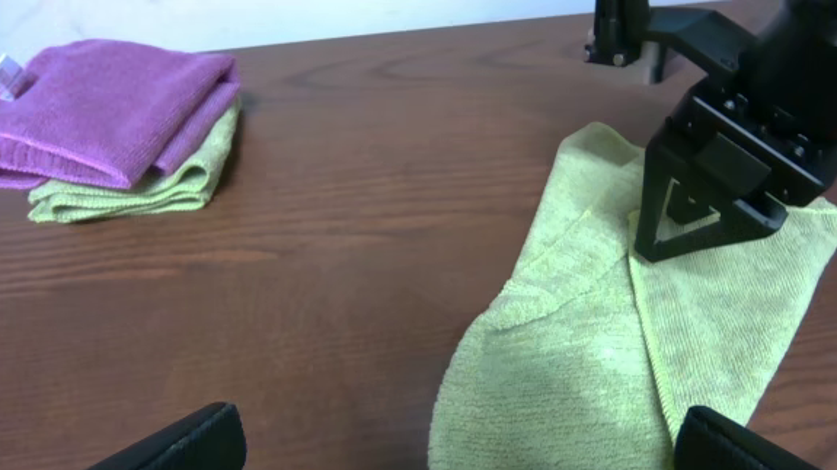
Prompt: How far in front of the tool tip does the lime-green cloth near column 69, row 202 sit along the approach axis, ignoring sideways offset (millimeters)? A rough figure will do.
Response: 230

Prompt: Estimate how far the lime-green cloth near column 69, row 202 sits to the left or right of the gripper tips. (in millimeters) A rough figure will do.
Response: 261 left

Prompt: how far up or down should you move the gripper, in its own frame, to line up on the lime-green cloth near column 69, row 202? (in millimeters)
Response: 30 down

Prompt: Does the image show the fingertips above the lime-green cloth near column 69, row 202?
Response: no

